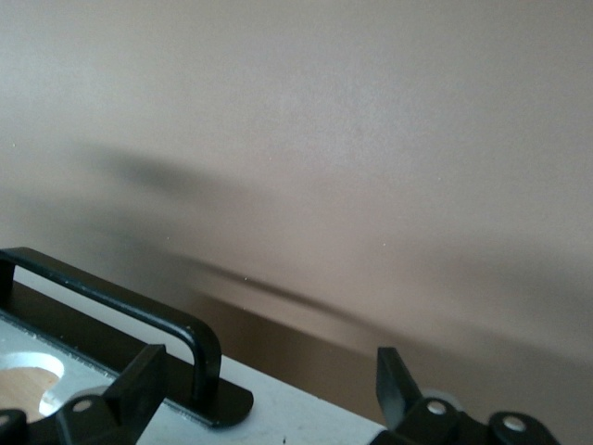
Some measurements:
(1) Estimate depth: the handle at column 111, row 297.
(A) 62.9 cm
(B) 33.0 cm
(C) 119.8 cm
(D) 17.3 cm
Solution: D
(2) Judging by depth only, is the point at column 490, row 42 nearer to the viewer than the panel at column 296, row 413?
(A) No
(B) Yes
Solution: A
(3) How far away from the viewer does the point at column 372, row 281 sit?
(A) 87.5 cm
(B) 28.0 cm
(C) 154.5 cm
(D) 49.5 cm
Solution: B
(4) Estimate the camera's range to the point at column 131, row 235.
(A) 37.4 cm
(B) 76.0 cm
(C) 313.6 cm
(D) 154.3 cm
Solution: A
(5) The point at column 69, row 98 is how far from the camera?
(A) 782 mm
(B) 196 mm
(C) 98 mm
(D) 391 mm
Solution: D
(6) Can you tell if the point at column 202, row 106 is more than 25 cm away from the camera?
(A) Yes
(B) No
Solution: A
